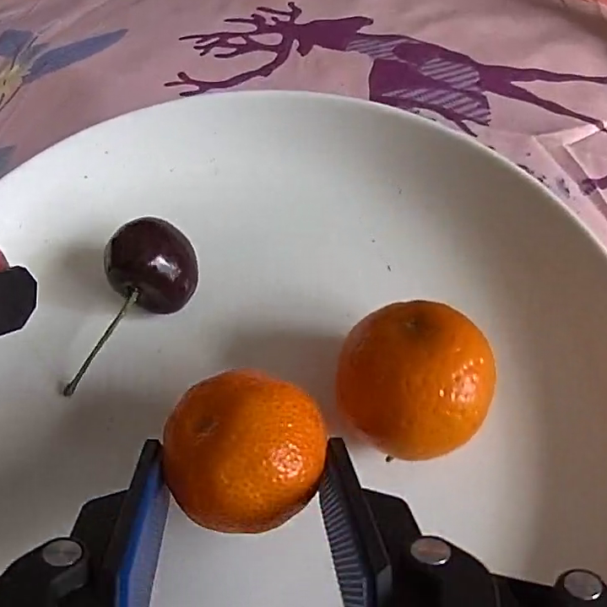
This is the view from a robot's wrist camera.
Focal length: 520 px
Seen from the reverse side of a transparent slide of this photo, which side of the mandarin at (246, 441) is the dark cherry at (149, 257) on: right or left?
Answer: Right
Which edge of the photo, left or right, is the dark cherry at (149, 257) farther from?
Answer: Right
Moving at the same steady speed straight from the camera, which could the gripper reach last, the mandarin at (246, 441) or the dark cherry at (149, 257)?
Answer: The dark cherry
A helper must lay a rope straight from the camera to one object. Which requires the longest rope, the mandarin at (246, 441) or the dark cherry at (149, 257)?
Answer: The dark cherry
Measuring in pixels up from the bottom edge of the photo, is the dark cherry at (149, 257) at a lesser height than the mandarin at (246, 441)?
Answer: No
